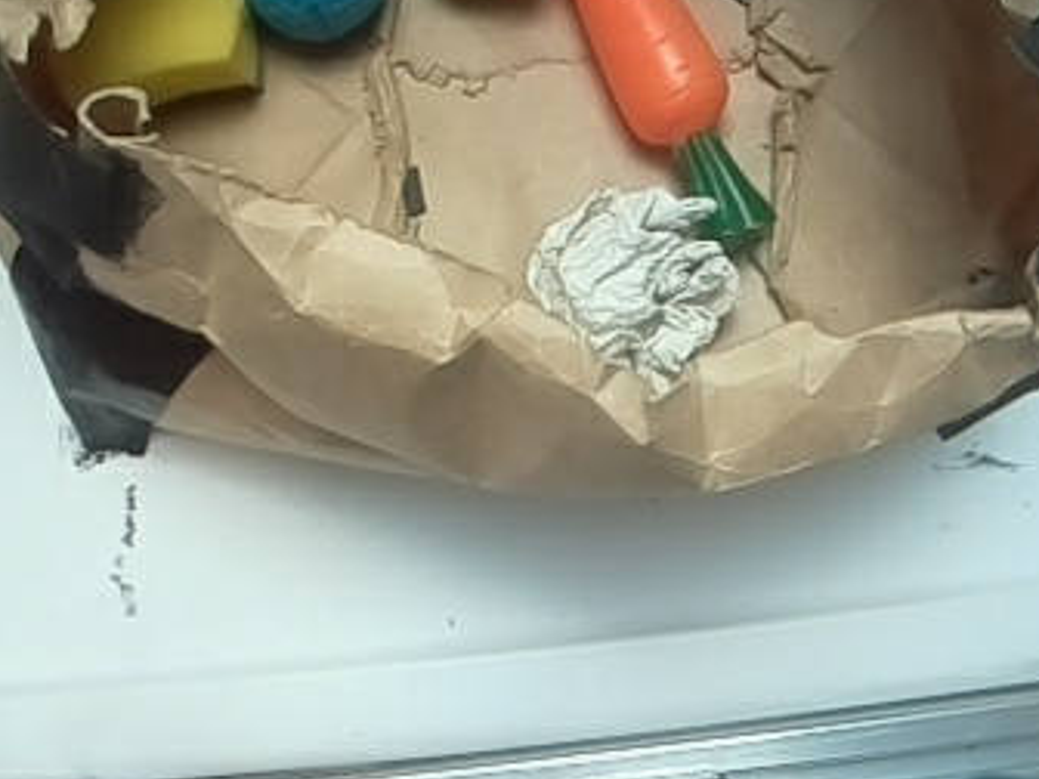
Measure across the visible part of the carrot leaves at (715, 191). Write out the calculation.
True size ≈ 3.4 cm
Edges: (682, 146), (757, 248)
Size in the image = √((757 − 682)² + (248 − 146)²) = 127 px
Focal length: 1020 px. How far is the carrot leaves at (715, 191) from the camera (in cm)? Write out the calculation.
Depth = focal length × true size ÷ size in the image = 1020 × 3.4 ÷ 127 = 27.3 cm
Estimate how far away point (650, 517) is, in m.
0.277
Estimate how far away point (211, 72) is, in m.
0.272
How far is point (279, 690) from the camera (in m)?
0.277
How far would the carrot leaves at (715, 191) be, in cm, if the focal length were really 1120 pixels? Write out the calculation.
Depth = focal length × true size ÷ size in the image = 1120 × 3.4 ÷ 127 = 30.0 cm
